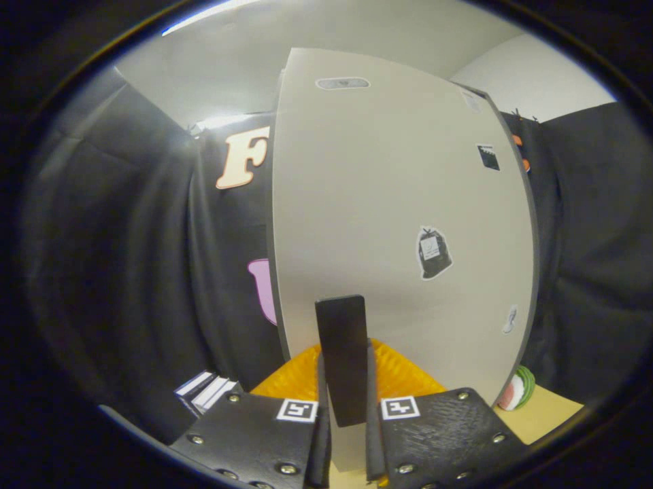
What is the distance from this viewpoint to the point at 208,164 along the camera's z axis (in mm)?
805

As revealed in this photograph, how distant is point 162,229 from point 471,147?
870 mm

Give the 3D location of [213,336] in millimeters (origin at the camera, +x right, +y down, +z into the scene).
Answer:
(-423, 374, 675)

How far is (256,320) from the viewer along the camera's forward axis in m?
0.689

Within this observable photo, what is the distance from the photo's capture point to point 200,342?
2.132 ft

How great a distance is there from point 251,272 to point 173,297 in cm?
31.4

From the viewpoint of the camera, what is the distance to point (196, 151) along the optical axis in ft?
2.698

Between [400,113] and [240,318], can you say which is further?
[240,318]

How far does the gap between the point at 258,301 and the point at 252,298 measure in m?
0.024

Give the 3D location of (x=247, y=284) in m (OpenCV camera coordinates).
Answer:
(-0.271, 0.153, 0.712)

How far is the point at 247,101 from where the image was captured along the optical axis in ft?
2.836

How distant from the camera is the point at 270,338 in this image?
2.224ft

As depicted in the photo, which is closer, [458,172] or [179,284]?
[458,172]

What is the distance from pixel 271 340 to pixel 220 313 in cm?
21.2

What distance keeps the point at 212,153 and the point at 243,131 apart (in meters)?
0.176

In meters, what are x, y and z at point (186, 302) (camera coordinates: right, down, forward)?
(-0.512, 0.228, 0.661)

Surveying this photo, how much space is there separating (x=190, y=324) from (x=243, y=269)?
12.51 inches

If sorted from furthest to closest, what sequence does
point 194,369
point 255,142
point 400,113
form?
point 255,142 > point 194,369 > point 400,113

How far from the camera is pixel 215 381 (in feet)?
1.229

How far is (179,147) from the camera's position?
2.360 ft

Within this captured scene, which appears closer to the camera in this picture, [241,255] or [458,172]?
[458,172]

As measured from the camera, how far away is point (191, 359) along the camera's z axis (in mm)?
576

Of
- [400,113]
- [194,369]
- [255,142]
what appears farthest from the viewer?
[255,142]
